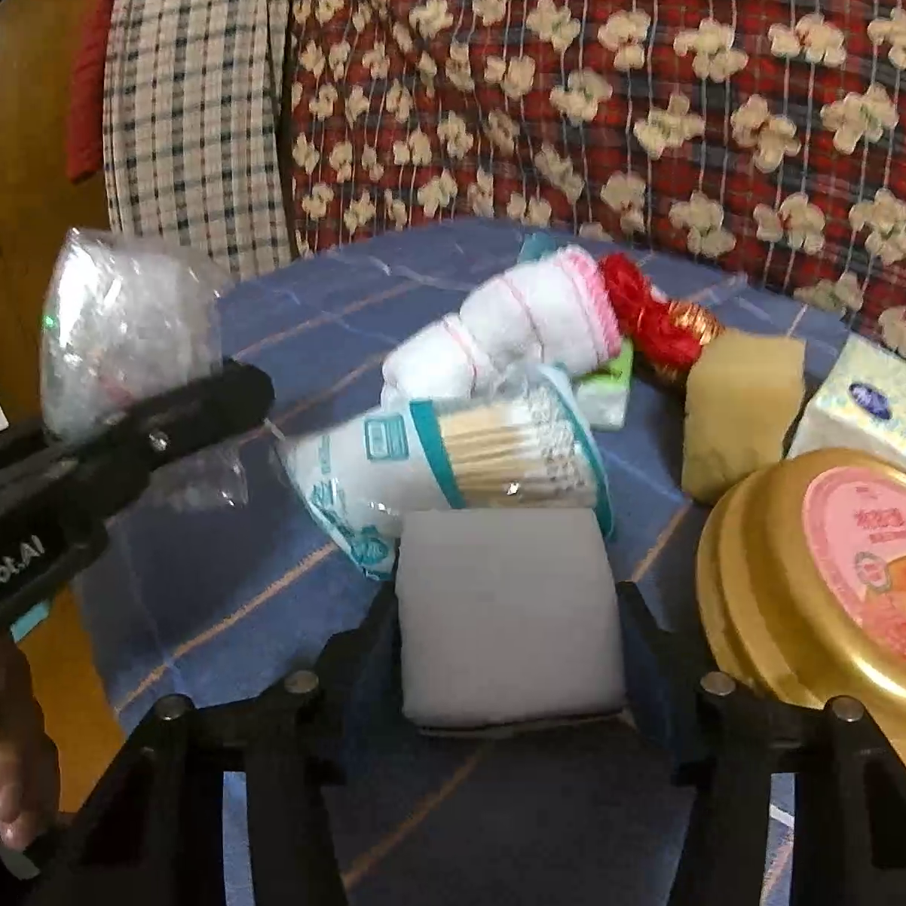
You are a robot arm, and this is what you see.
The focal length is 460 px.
[request] So that the arms' paths don't cross, which object should the right-hand arm in the image handle, the white foam sponge block at (510, 632) or the yellow sponge?
[reply] The yellow sponge.
[request] Turned a quarter turn counterclockwise, would the white foam sponge block at (510, 632) sit above the yellow sponge in the picture?
[reply] No.
